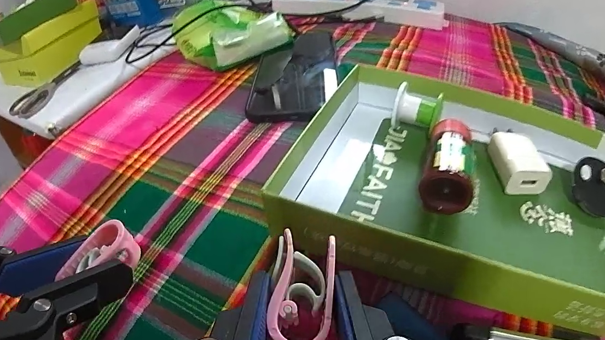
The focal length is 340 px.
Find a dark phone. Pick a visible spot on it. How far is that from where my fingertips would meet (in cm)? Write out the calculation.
Where the fingertips would meet: pixel (300, 289), depth ≈ 12.9 cm
Dark phone: pixel (295, 80), depth ≈ 27.9 cm
Ahead = object depth - fingertip depth = 27.9 - 12.9 = 15.0 cm
Right of the fingertips ≈ -0.3 cm
Down from the fingertips ≈ -13.7 cm
Distance = √(ahead² + right² + down²) = √(15.0² + (-0.3)² + (-13.7)²) = 20.3 cm
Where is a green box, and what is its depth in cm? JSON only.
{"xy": [310, 183], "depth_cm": 20.1}
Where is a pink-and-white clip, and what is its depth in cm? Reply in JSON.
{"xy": [283, 307], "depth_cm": 11.0}
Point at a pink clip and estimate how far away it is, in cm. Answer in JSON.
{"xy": [110, 240], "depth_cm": 14.2}
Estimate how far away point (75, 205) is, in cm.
21.0
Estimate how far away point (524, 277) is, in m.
0.112
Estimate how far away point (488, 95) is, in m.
0.204
